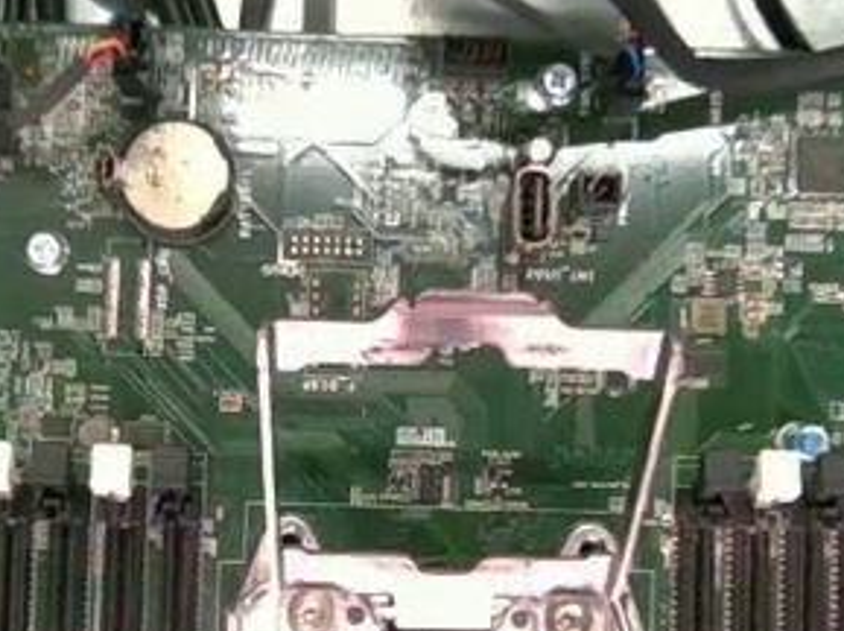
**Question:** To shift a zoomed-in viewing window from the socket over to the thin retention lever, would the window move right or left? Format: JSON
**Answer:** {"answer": "right"}

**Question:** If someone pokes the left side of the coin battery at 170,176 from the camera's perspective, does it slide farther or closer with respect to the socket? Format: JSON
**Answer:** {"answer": "closer"}

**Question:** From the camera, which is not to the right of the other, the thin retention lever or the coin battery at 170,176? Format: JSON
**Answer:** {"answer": "the coin battery"}

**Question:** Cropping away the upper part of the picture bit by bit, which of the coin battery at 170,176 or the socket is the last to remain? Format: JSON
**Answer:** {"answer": "the socket"}

